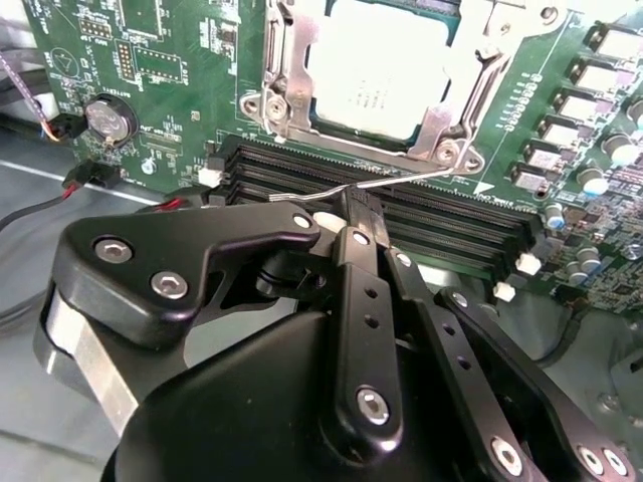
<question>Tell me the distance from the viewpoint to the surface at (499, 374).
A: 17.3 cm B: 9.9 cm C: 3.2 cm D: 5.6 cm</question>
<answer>B</answer>
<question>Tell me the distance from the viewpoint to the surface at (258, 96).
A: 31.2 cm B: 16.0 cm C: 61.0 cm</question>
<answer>B</answer>
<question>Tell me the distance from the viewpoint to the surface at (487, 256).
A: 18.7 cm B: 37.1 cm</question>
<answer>A</answer>
